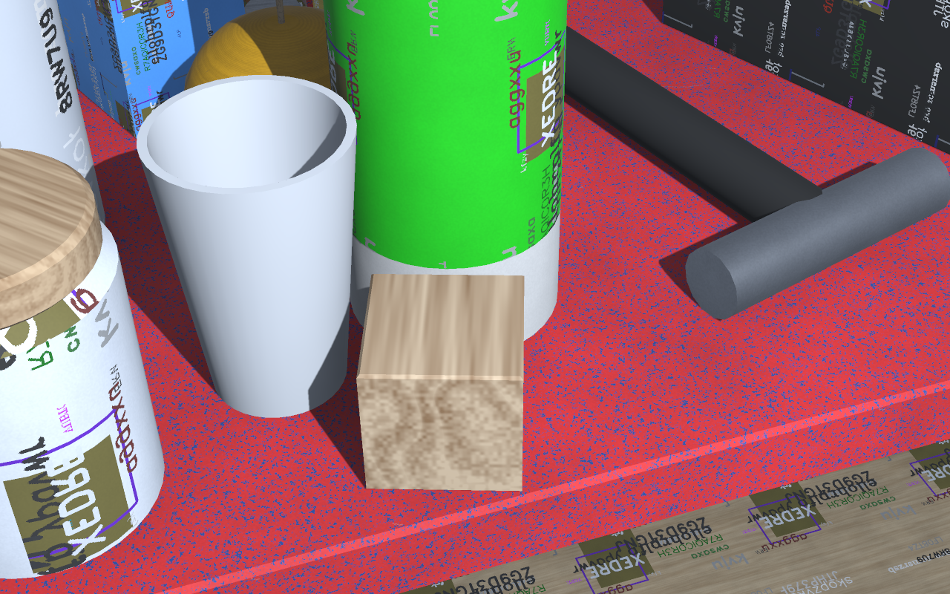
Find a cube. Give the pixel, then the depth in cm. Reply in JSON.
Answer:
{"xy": [442, 382], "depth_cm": 40.4}

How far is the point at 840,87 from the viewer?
0.60 meters

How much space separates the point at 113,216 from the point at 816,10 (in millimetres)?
305

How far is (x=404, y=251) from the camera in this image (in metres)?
0.46

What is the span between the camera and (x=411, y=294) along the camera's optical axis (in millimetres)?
433

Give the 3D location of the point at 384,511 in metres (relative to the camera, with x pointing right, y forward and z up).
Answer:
(-0.028, 0.428, -0.066)

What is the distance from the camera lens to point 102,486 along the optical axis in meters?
0.40

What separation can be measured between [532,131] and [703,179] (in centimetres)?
12.8

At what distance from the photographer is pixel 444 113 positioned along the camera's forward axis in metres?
0.42

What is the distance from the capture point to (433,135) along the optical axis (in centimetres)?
42.3

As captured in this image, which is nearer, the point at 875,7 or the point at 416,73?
the point at 416,73

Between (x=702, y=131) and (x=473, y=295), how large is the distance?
158mm

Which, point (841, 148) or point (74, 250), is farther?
point (841, 148)

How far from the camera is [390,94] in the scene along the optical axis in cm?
41.8

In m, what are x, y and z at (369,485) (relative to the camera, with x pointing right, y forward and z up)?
(-0.033, 0.433, -0.059)

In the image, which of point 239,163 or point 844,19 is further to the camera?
point 844,19

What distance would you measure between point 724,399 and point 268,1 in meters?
0.29

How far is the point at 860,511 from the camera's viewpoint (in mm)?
1579
